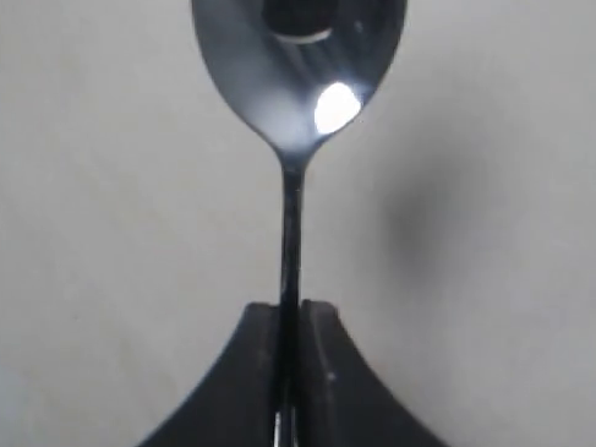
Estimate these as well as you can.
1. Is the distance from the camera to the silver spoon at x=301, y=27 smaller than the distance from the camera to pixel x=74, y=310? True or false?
True
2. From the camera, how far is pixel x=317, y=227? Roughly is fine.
18 centimeters
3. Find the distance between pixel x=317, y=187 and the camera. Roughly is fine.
18 centimeters
